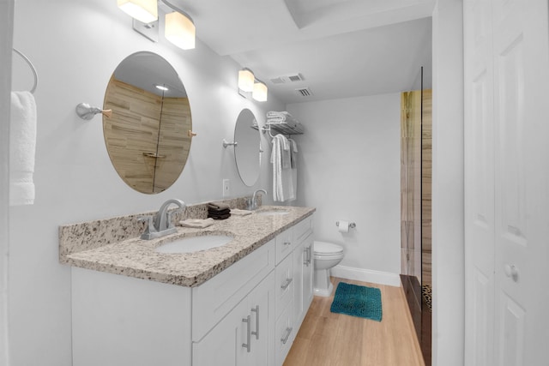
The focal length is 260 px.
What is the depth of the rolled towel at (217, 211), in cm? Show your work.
Edge pixels: (208, 212), (230, 211)
Actual size ≈ 15.0 cm
Size in pixels = √((230 − 208)² + (212 − 211)²) = 22 px
Distance from the camera = focal length × actual size ÷ size in pixels = 260 × 15.0 ÷ 22 = 177.3 cm
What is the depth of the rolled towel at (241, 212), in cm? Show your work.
Edge pixels: (230, 211), (251, 213)
Actual size ≈ 16.3 cm
Size in pixels = √((251 − 230)² + (213 − 211)²) = 21 px
Distance from the camera = focal length × actual size ÷ size in pixels = 260 × 16.3 ÷ 21 = 201.8 cm
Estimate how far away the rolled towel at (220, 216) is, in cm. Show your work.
Edge pixels: (207, 216), (230, 216)
Actual size ≈ 15.5 cm
Size in pixels = 230 − 207 = 23 px
Distance from the camera = focal length × actual size ÷ size in pixels = 260 × 15.5 ÷ 23 = 175.2 cm
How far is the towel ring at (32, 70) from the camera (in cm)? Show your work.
Edge pixels: (14, 48), (33, 94)
Actual size ≈ 14.8 cm
Size in pixels = √((33 − 14)² + (94 − 48)²) = 50 px
Distance from the camera = focal length × actual size ÷ size in pixels = 260 × 14.8 ÷ 50 = 77.0 cm
